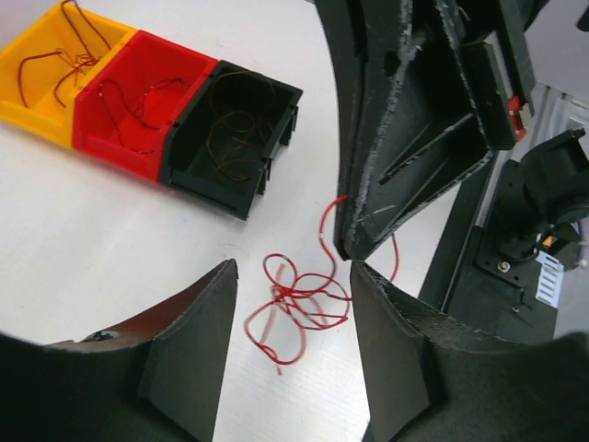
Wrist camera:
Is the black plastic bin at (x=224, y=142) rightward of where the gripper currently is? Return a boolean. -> false
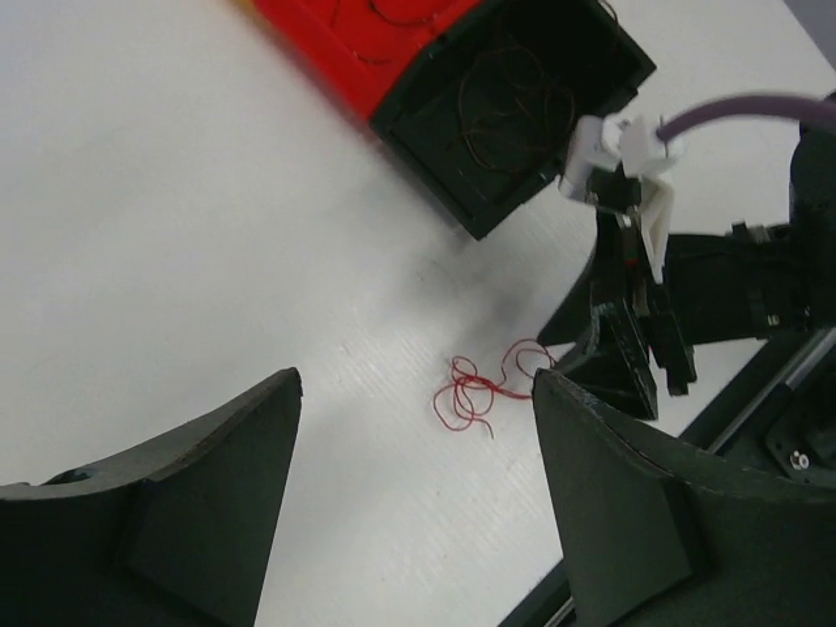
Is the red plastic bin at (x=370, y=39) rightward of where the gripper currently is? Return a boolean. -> false
